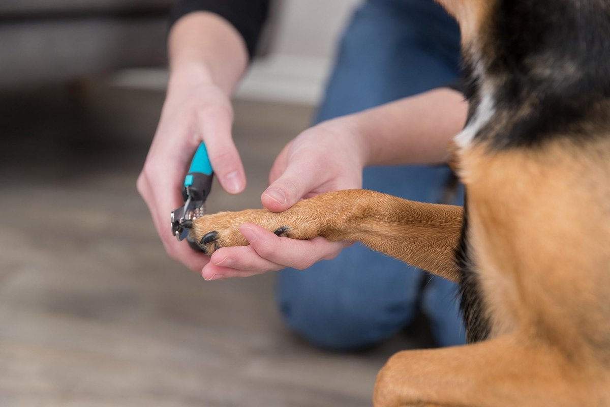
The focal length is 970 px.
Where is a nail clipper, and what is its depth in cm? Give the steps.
Position in the image: (193, 196)
Endpoints: (182, 239), (204, 144)
Size in pixels = √((204 - 182)² + (239 - 144)²) = 98 px
Real size ≈ 8.0 cm
Distance = focal length · real size / size in pixels = 970 · 8.0 / 98 = 79.2 cm
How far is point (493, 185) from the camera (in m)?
0.662
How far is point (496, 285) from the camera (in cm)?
68.6
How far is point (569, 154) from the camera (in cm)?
64.7
